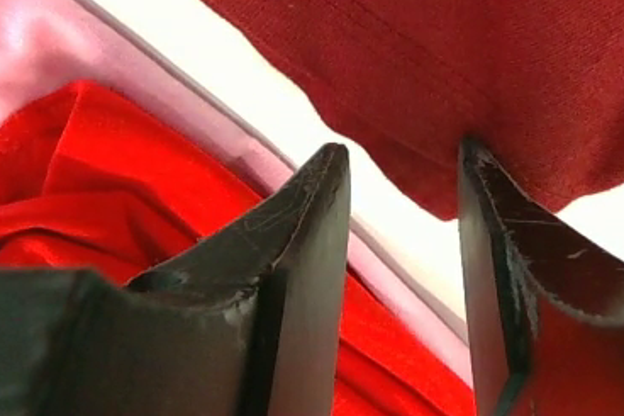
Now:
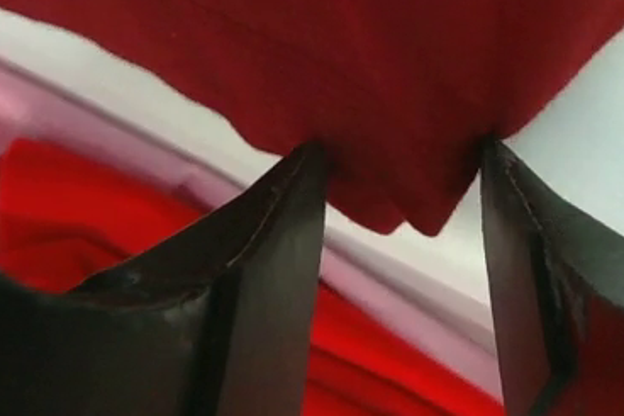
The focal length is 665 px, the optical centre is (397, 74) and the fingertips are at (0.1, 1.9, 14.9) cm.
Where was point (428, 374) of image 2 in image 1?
[432, 373]
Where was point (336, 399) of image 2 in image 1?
[358, 398]
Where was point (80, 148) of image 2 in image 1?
[146, 101]
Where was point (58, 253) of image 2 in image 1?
[106, 206]
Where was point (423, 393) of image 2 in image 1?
[427, 394]
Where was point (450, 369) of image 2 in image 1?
[448, 368]
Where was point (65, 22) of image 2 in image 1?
out of view
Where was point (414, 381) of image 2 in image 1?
[421, 381]
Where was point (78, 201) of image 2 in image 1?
[139, 157]
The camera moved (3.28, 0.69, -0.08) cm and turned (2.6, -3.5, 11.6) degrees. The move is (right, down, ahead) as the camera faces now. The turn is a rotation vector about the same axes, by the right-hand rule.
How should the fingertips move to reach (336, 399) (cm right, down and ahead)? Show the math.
In image 1: (358, 398)
Lens distortion: small
Without the rotation = (358, 398) rotated by (-2.6, 3.5, -11.6) degrees = (469, 434)
Disparity in x = 469 - 336 = 133 px
Pixels from centre = 469 - 397 = 72 px
Depth = (focal length * move right - pixels from centre * move ahead) / disparity = (665 * 3.28 - 72 * (-0.08)) / 133 = (2181.2 - (-5.76)) / 133 = 2186.96 / 133 = 16.4 cm
Right of the camera = (x - centre x) * depth / focal length = (336 - 397) * 16.4 / 665 = -1.5 cm
Down from the camera = (y - centre y) * depth / focal length = (399 - 74) * 16.4 / 665 = 8.0 cm
Offset = (right, down, depth) - fingertips = (-1.5, 8.0, 16.4) - (0.1, 1.9, 14.9) = (-1.6, 6.1, 1.5) cm
Is that point where the fingertips would close? no
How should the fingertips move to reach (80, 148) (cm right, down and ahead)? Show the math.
In image 1: (146, 101)
Lens distortion: small
Without the rotation = (146, 101) rotated by (-2.6, 3.5, -11.6) degrees = (203, 175)
Disparity in x = 203 - 80 = 123 px
Pixels from centre = 203 - 397 = -194 px
Depth = (focal length * move right - pixels from centre * move ahead) / disparity = (665 * 3.28 - (-194) * (-0.08)) / 123 = (2181.2 - 15.52) / 123 = 2165.68 / 123 = 17.6 cm
Right of the camera = (x - centre x) * depth / focal length = (80 - 397) * 17.6 / 665 = -8.4 cm
Down from the camera = (y - centre y) * depth / focal length = (148 - 74) * 17.6 / 665 = 2.0 cm
Offset = (right, down, depth) - fingertips = (-8.4, 2.0, 17.6) - (0.1, 1.9, 14.9) = (-8.5, 0.1, 2.7) cm
Is that point where the fingertips would close? no
